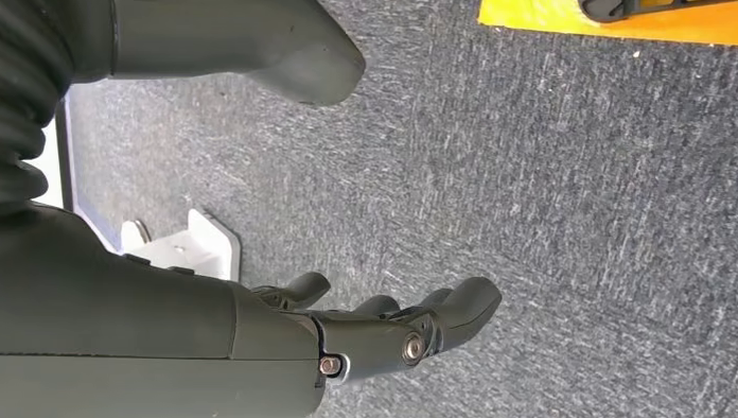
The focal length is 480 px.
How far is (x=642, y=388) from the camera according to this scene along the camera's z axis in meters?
0.573

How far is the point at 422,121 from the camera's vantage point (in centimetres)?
74.4

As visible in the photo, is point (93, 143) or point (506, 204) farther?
point (93, 143)

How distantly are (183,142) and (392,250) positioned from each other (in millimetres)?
767

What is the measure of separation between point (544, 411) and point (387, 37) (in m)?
0.613

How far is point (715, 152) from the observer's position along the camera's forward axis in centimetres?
49.5

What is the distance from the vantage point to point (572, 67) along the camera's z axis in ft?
1.910

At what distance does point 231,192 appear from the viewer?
116.4 centimetres

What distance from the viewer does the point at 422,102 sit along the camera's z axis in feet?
2.424

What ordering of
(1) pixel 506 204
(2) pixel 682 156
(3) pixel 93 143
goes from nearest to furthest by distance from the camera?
(2) pixel 682 156 < (1) pixel 506 204 < (3) pixel 93 143

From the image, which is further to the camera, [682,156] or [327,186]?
[327,186]

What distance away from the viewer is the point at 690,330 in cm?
53.1

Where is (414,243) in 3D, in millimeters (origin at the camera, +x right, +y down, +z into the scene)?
(75, 57, 788)

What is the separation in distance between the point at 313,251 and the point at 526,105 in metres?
0.522

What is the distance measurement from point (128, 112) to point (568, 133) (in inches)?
55.36

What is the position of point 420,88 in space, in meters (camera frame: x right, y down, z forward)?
(0.080, -0.186, 0.737)

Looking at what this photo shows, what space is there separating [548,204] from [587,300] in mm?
133

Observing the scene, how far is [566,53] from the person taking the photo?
58.4 cm

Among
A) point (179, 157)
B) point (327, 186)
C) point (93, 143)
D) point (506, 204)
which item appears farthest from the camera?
point (93, 143)

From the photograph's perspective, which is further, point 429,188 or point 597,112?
point 429,188

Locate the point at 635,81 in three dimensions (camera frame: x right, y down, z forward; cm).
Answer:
(30.3, -14.5, 53.7)

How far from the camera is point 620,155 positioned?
0.557 metres

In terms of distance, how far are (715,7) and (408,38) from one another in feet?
1.292
